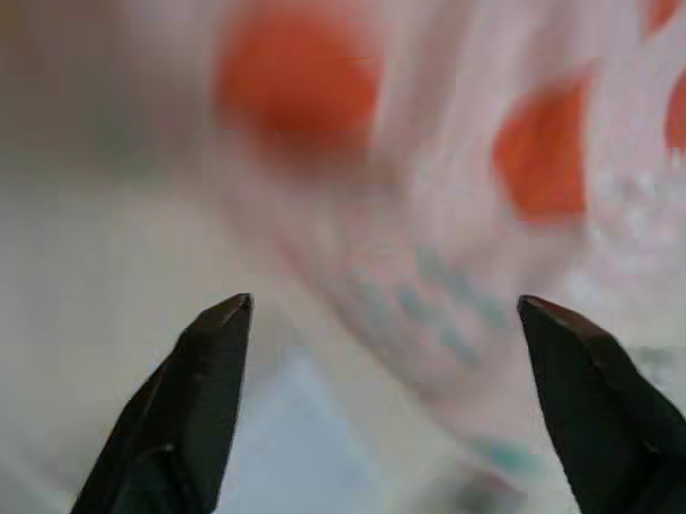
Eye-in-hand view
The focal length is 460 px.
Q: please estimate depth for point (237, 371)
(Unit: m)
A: about 0.099 meters
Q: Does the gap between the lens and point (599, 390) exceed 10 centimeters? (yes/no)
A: no
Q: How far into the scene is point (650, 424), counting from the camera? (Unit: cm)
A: about 6.8 centimeters
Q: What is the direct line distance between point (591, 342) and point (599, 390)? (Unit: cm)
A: about 1.0 centimeters
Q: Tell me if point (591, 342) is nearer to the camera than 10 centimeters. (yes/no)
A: yes
